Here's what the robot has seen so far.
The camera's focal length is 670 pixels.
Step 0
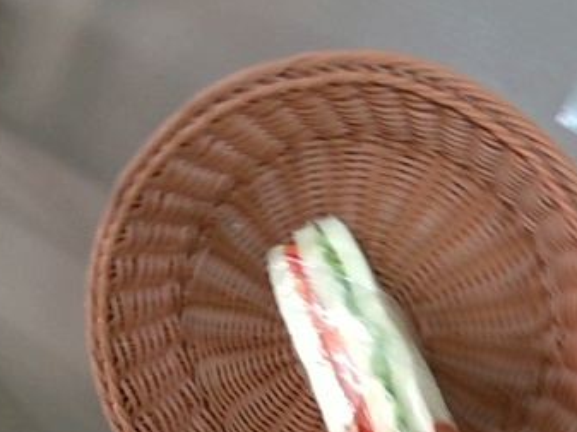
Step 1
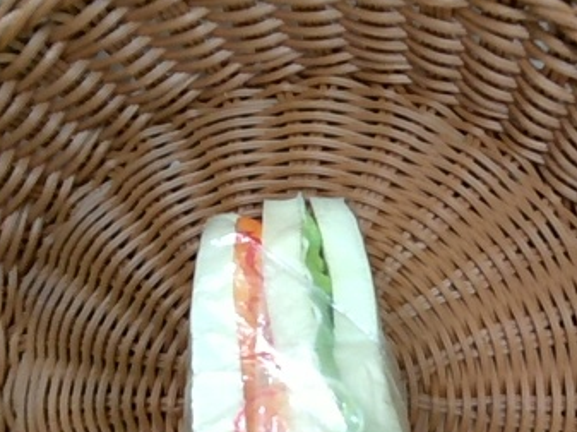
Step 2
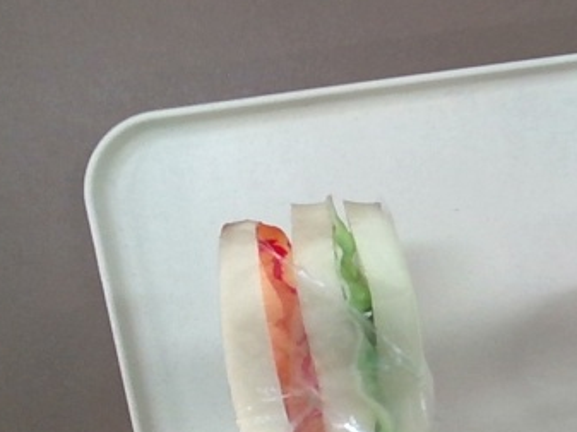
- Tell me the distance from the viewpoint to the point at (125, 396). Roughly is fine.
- 30 cm
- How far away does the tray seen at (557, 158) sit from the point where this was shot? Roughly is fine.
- 29 cm
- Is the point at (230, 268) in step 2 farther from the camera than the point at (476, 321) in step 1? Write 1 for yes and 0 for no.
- 0
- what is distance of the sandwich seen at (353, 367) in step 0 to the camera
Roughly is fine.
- 30 cm
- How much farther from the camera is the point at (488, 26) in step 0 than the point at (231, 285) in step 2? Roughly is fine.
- 21 cm
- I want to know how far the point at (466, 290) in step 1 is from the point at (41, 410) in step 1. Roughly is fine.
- 16 cm
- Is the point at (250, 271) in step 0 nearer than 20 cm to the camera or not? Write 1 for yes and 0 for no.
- 0
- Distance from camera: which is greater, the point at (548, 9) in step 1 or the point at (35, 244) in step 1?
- the point at (35, 244) in step 1
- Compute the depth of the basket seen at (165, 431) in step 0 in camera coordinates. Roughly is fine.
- 40 cm
